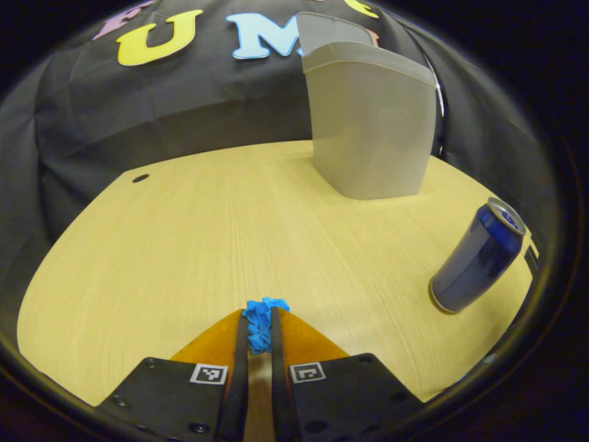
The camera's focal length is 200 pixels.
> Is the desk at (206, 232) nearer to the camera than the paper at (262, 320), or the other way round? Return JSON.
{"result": "paper"}
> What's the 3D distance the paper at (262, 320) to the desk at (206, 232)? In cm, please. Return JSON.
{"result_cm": 18.9}
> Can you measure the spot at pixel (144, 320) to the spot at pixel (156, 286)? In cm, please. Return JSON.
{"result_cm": 5.2}
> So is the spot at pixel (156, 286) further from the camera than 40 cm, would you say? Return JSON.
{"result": false}
